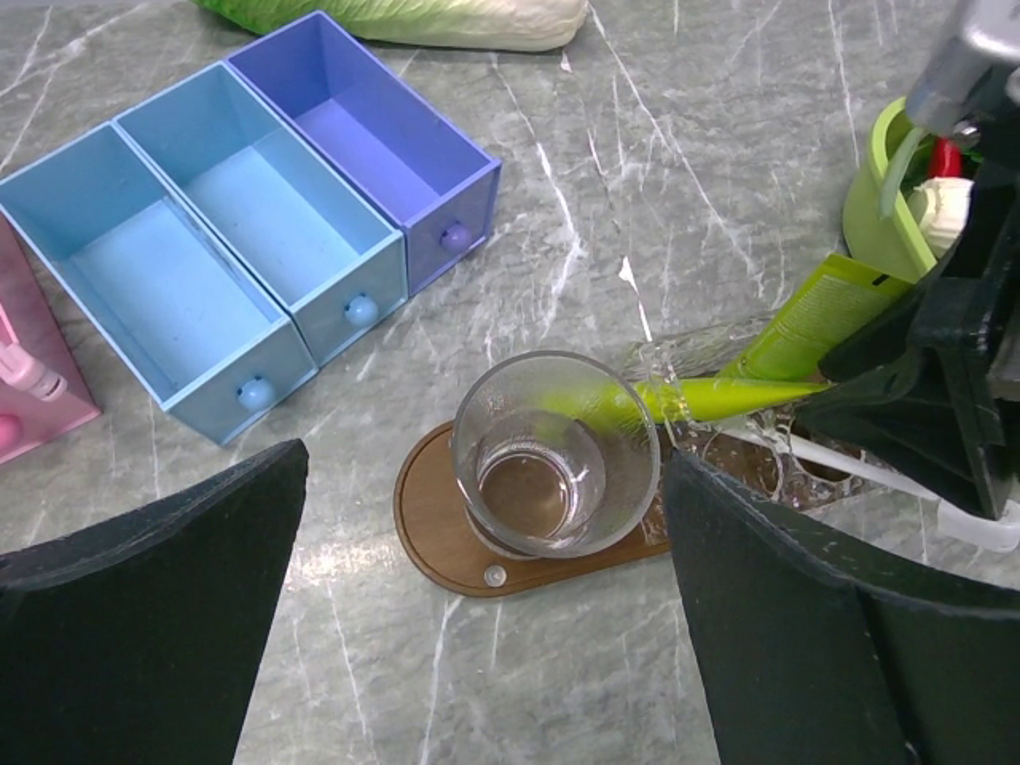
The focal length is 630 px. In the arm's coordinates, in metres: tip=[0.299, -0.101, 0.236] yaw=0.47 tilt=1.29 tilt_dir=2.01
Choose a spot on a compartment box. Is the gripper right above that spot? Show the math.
Compartment box: pixel (207, 341)
Going straight down, the gripper lands at: (452, 567)
Error right in the image ≈ -0.156 m
Error up in the image ≈ 0.130 m
Image right, in the arm's axes = (cos(yaw), sin(yaw)) = (cos(0.47), sin(0.47)) = (0.892, 0.453)
Image up, in the arm's axes = (-sin(yaw), cos(yaw)) = (-0.453, 0.892)
Move = error right · image right + error up · image up = -0.156 · (0.892, 0.453) + 0.130 · (-0.453, 0.892) = (-0.198, 0.045) m
New position = tip + move = (0.299, -0.101) + (-0.198, 0.045) = (0.101, -0.056) m
Length of the move = √((-0.198)² + 0.045²) = 0.203 m
Lined up (within 0.02 m)? 0.203 ≥ 0.02, so no
